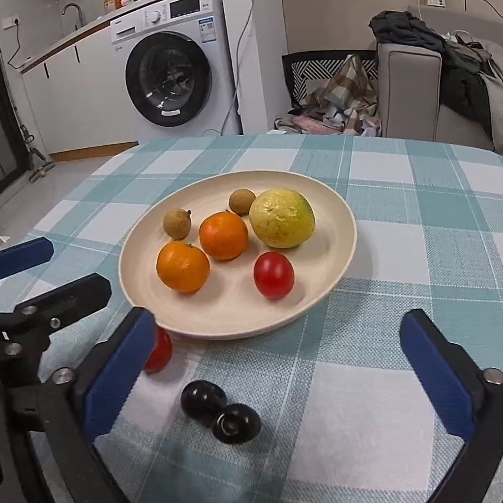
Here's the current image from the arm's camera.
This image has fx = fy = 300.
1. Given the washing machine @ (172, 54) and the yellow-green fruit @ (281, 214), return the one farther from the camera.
The washing machine.
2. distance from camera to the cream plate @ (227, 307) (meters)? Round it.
~0.21 m.
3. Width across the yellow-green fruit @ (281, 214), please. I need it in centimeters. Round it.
~5 cm.
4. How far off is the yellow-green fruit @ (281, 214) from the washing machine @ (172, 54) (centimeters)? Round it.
~148 cm.
